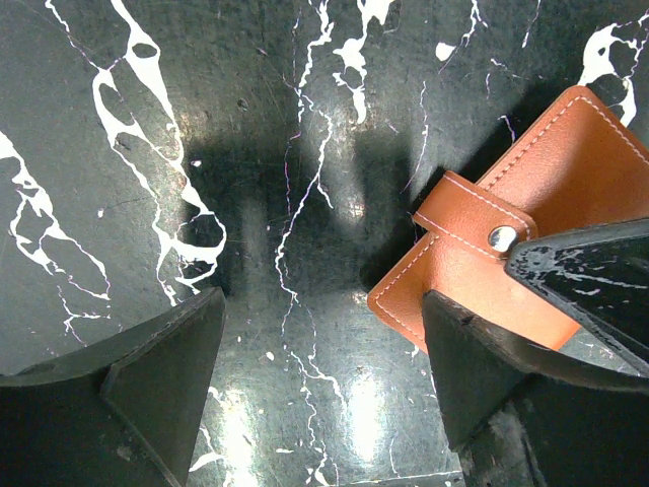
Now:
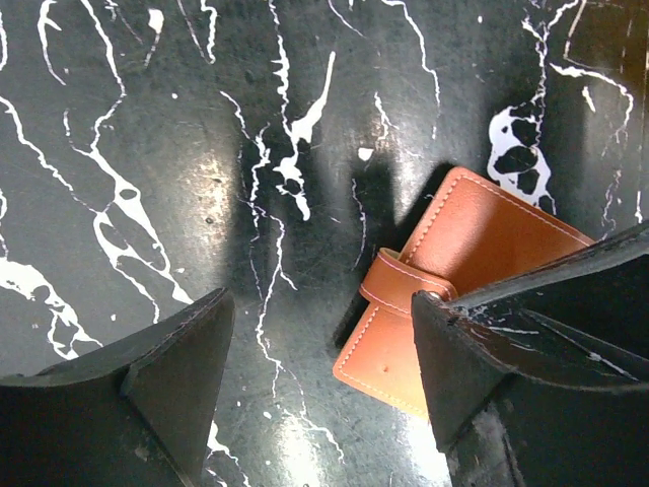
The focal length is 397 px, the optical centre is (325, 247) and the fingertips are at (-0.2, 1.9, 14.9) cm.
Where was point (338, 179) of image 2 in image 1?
[406, 77]
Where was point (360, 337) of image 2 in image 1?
[403, 272]
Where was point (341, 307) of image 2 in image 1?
[379, 237]
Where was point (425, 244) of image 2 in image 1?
[514, 170]
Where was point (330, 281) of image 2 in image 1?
[373, 203]
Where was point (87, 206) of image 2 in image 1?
[87, 58]
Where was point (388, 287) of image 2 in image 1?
[454, 215]
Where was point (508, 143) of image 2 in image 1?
[601, 69]
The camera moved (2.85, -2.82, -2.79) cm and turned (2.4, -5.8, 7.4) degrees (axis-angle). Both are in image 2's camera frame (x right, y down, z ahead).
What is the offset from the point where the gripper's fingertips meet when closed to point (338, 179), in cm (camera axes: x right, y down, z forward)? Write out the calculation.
Match in image 1: (406, 77)
Lens distortion: small
Corrected for the turn = (406, 77) rotated by (-2.4, 5.8, -7.4) degrees = (425, 81)
Disparity in y = 81 - 179 = -98 px
Pixels from centre = 81 - 247 = -166 px
Depth = (focal length × move down - pixels from centre × move ahead) / disparity = (397 × (-2.82) - (-166) × (-2.79)) / (-98) = (-1119.54 - 463.14) / (-98) = -1582.68 / (-98) = 16.1 cm
Right of the camera = (x - centre x) × depth / focal length = (338 - 325) × 16.1 / 397 = 0.5 cm
Down from the camera = (y - centre y) × depth / focal length = (179 - 247) × 16.1 / 397 = -2.8 cm
Offset = (right, down, depth) - fingertips = (0.5, -2.8, 16.1) - (-0.2, 1.9, 14.9) = (0.7, -4.7, 1.2) cm
Between the fingers? no
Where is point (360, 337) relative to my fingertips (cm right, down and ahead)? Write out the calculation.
Match in image 1: (403, 272)
Lens distortion: small
Corrected for the turn = (403, 272) rotated by (-2.4, 5.8, -7.4) degrees = (450, 276)
Disparity in x = 450 - 360 = 90 px
Pixels from centre = 450 - 325 = 125 px
Depth = (focal length × move right - pixels from centre × move ahead) / disparity = (397 × 2.85 - 125 × (-2.79)) / 90 = (1131.45 - (-348.75)) / 90 = 1480.2 / 90 = 16.4 cm
Right of the camera = (x - centre x) × depth / focal length = (360 - 325) × 16.4 / 397 = 1.4 cm
Down from the camera = (y - centre y) × depth / focal length = (337 - 247) × 16.4 / 397 = 3.7 cm
Offset = (right, down, depth) - fingertips = (1.4, 3.7, 16.4) - (-0.2, 1.9, 14.9) = (1.6, 1.8, 1.5) cm
Between the fingers? no
